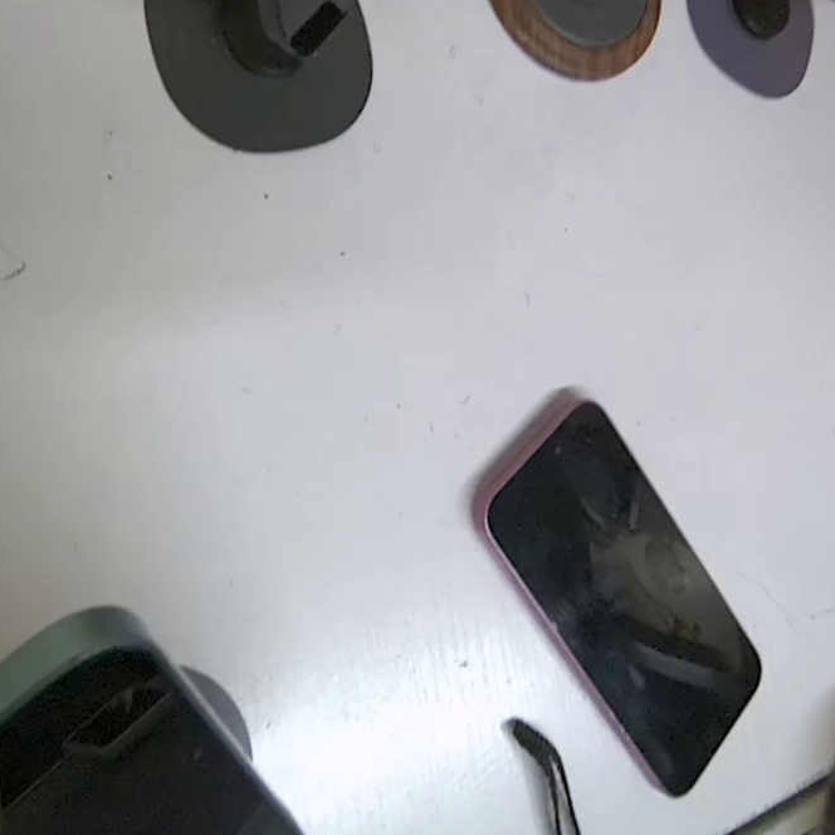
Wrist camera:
Estimate the camera's range to the phone at (x=569, y=512).
12.8 inches
How long is the phone at (x=569, y=512) at its longest point?
5.8 inches
